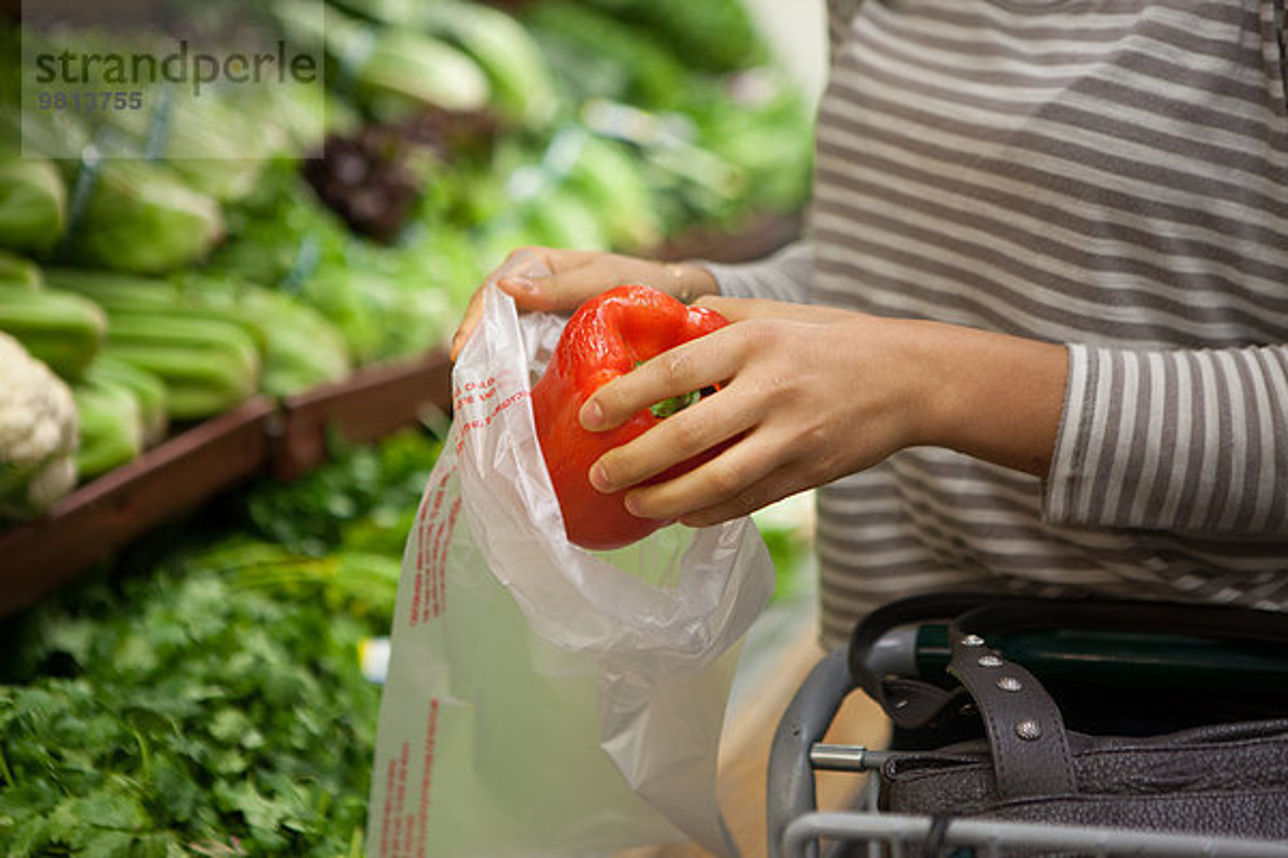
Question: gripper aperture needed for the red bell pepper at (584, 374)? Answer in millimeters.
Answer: Close to 95 millimeters.

